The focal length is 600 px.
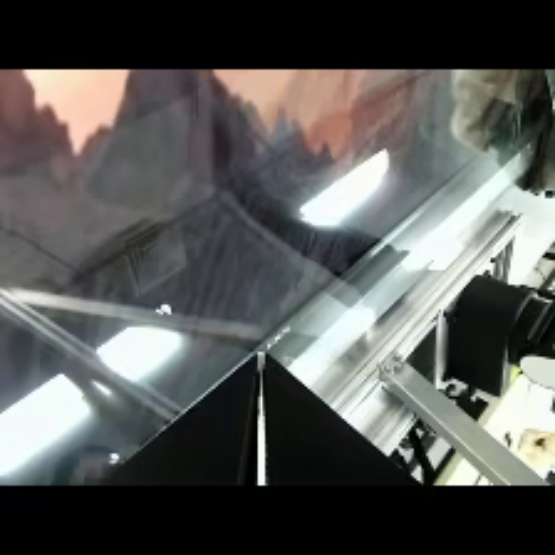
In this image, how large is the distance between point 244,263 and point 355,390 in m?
0.23

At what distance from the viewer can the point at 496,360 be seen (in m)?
0.70

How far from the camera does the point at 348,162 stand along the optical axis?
487 mm

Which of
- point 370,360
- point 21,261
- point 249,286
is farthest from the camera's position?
point 370,360

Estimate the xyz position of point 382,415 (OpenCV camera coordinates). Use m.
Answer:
(0.141, 0.146, 0.675)

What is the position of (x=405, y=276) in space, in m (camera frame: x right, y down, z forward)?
(0.154, -0.011, 0.628)

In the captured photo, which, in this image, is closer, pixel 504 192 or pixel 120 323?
pixel 120 323

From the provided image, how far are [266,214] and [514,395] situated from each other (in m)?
0.95

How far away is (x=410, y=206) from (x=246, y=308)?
0.811 ft

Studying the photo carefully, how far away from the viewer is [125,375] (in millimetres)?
381

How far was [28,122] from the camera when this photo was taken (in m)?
0.27

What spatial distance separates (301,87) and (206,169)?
0.10 metres

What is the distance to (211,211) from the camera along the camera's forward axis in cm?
38.5

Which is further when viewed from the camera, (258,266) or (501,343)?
(501,343)

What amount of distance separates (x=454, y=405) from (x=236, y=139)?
0.35 m

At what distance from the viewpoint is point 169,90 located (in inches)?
12.70

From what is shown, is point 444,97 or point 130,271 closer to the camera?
point 130,271

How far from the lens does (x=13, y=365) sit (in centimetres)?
31.6

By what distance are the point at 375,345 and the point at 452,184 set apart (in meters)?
0.20

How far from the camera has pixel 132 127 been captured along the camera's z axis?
31.4cm

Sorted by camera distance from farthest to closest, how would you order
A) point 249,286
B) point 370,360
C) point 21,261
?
point 370,360 > point 249,286 > point 21,261

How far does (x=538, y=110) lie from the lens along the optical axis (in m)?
0.78

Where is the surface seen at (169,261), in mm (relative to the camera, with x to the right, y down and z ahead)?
(-56, -16, 373)
